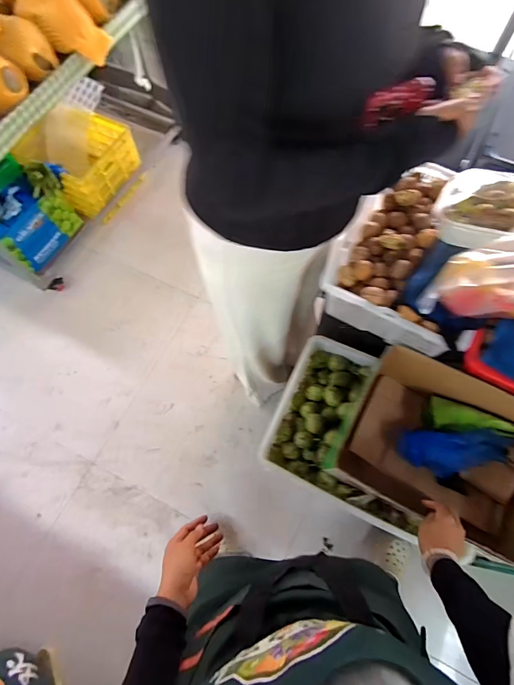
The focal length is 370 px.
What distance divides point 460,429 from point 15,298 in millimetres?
1810

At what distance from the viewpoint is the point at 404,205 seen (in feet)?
2.471

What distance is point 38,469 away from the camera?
1.389 metres

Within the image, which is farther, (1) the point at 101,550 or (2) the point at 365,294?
(1) the point at 101,550

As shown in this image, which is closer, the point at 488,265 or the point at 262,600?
the point at 262,600

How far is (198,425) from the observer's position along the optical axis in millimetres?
1416

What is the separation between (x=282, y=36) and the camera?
375 millimetres

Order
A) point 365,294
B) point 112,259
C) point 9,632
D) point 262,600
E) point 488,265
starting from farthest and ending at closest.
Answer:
point 112,259
point 9,632
point 365,294
point 488,265
point 262,600

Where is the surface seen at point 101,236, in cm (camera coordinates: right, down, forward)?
(-72.2, -48.6, 175.4)

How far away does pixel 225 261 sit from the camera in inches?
27.61

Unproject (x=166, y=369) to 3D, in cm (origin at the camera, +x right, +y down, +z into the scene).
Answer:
(-37.1, 11.4, 151.8)

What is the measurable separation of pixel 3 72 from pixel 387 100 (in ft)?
3.919

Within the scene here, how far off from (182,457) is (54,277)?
36.94 inches

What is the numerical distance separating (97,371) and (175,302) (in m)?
0.436

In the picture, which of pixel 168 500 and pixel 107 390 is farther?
pixel 107 390

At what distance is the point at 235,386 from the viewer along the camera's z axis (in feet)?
4.809

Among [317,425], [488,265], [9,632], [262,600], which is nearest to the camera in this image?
[262,600]

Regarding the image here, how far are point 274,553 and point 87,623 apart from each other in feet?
2.085

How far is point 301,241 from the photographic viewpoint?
64.1cm

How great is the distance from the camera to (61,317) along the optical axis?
164.6 cm

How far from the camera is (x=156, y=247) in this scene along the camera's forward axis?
5.684 ft

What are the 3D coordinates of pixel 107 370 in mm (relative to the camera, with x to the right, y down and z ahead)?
(-616, 119, 1539)

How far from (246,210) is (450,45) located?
1.098ft
